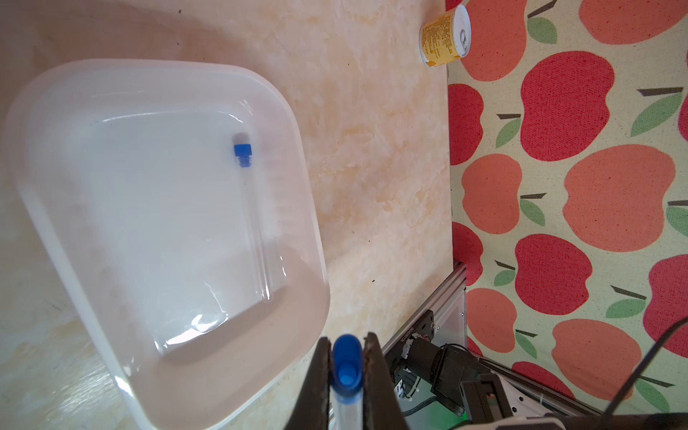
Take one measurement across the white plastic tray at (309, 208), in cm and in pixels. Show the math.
Actual size ≈ 25.0 cm
Opposite edges: (108, 59), (270, 384)
Size in the image = √((270 − 108)² + (384 − 59)²) = 363 px
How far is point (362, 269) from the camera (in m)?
0.387
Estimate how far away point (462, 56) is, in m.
0.430
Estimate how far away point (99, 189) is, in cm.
17.6
